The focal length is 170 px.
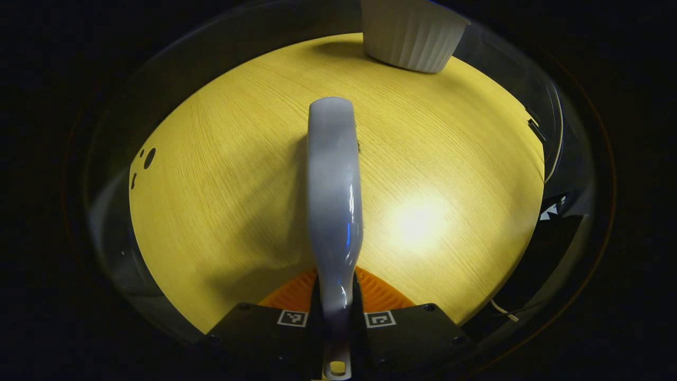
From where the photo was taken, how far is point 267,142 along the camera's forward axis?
0.18 metres

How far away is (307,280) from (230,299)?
0.472ft

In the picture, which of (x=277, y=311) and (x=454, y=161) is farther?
(x=454, y=161)

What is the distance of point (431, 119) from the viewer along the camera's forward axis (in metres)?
0.19

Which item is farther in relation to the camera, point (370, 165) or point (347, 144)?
point (370, 165)

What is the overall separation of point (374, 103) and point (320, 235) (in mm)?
204

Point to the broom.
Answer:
(334,201)

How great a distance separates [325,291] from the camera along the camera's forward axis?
3.44 inches

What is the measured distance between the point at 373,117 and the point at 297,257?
0.668ft

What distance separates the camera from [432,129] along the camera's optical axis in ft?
0.62

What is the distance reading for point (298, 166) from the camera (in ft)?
0.56

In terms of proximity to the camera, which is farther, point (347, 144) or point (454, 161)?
point (454, 161)

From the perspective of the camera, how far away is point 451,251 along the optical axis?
5.97 inches

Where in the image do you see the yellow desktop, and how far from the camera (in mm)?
(222, 174), 170 mm

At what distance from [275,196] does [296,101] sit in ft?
0.49

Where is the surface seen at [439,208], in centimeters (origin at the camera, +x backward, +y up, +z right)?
(-16.5, -2.1, 11.6)

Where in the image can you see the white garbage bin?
(411, 33)

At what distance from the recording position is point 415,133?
0.19 metres

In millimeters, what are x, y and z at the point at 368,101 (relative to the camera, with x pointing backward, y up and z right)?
(-197, 142, 41)

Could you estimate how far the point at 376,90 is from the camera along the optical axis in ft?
0.67
